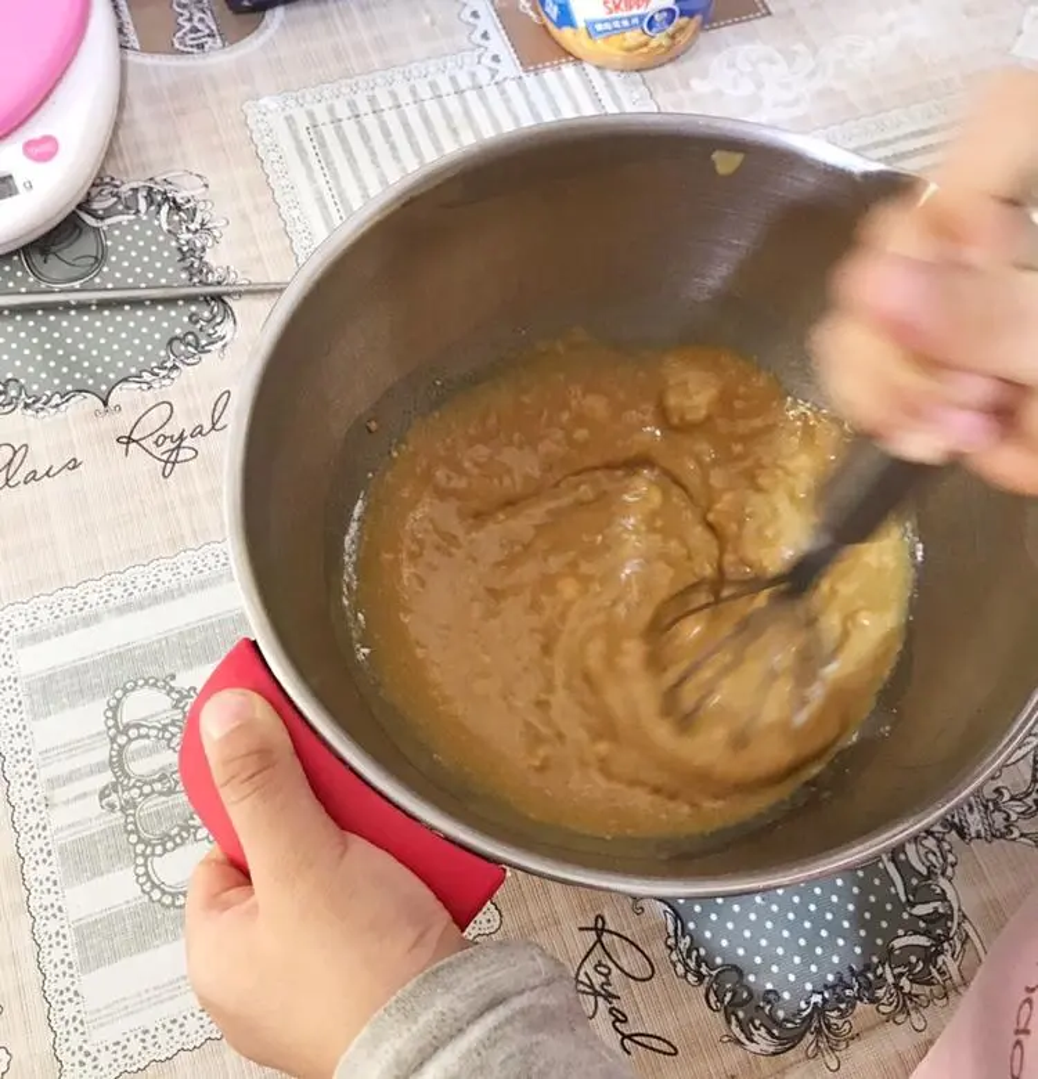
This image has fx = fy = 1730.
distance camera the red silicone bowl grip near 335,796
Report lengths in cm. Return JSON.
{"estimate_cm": 52.3}

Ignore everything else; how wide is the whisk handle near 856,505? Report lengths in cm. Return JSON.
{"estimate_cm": 2.2}

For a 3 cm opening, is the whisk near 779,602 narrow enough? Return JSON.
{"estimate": false}

